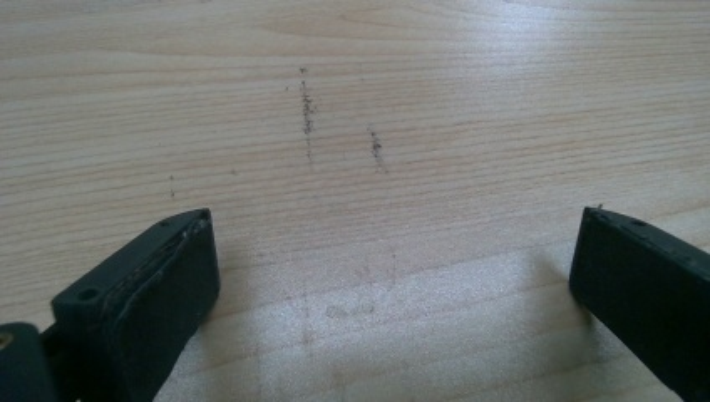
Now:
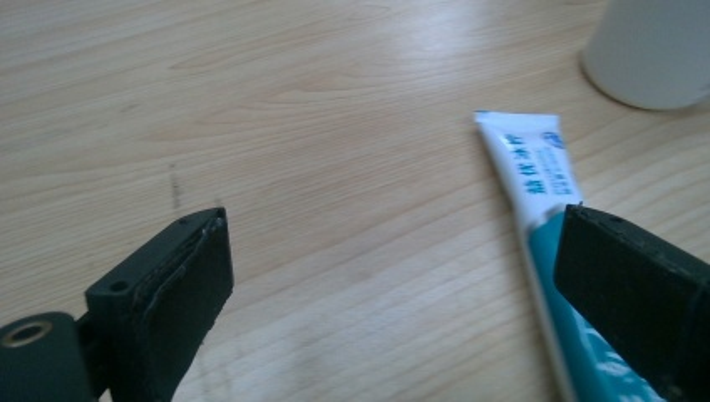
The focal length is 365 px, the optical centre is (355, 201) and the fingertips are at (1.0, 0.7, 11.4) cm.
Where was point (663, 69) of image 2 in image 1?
out of view
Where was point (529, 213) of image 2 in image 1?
out of view
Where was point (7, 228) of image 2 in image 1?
[61, 116]
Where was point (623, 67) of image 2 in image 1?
out of view
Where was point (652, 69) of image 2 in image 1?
out of view
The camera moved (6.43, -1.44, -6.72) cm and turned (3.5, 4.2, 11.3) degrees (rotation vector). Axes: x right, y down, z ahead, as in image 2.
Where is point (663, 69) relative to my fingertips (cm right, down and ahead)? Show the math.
Same point in image 1: out of view, so can't triangulate
Depth: about 18.1 cm
Right of the camera: about 15.5 cm
Down from the camera: about -6.6 cm
From the fingertips = (right, down, depth) - fingertips = (15.5, -6.6, 18.1) - (1.0, 0.7, 11.4) = (14.5, -7.3, 6.7) cm
Between the fingers? no
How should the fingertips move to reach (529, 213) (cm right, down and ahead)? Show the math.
Same point in image 1: out of view, so can't triangulate
Depth: about 15.7 cm
Right of the camera = (x - centre x) * depth / focal length = (529 - 355) * 15.7 / 365 = 7.5 cm
Down from the camera = (y - centre y) * depth / focal length = (213 - 201) * 15.7 / 365 = 0.5 cm
From the fingertips = (right, down, depth) - fingertips = (7.5, 0.5, 15.7) - (1.0, 0.7, 11.4) = (6.5, -0.2, 4.3) cm
Between the fingers? no
